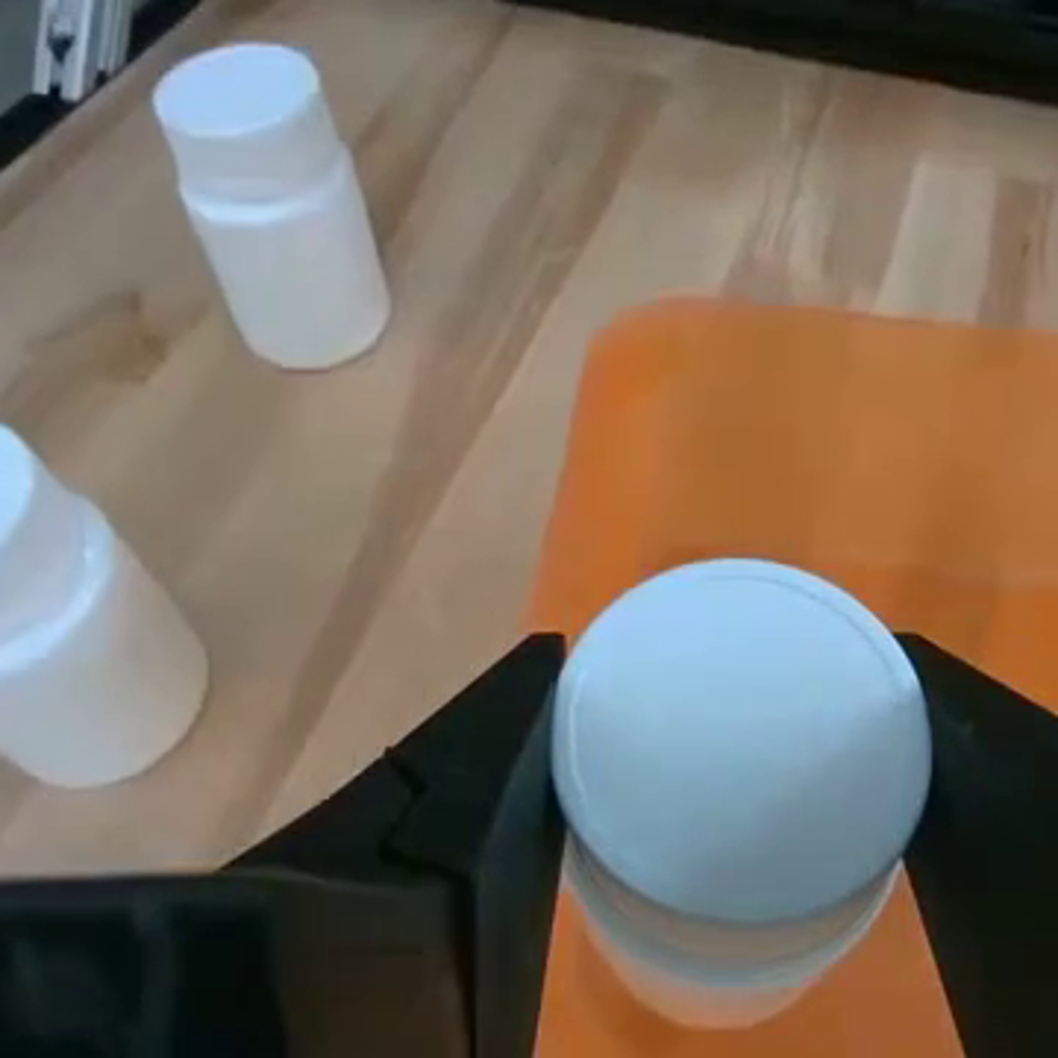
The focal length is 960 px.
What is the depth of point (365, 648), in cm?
20.8
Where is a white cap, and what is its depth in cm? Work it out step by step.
Position in the image: (242, 113)
Opposite edges: (171, 148), (321, 96)
Span in pixels = sqrt((321 - 171)^2 + (148 - 96)^2) = 159 px
Actual span ≈ 3.4 cm
Distance from the camera = focal length * actual span / span in pixels = 960 * 3.4 / 159 = 20.5 cm
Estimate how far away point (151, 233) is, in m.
0.28
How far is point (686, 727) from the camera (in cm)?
9.2
